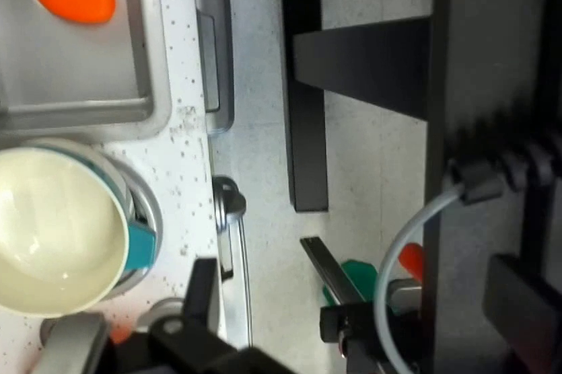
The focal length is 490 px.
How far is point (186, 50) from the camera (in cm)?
38.8
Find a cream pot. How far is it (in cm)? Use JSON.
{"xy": [31, 234], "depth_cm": 37.7}
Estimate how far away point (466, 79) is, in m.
0.183
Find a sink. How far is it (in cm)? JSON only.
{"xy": [56, 72], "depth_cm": 44.7}
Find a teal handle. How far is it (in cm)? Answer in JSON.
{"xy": [142, 246], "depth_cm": 38.2}
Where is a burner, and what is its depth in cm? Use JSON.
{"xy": [147, 196], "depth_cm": 40.8}
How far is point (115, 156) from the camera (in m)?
0.406
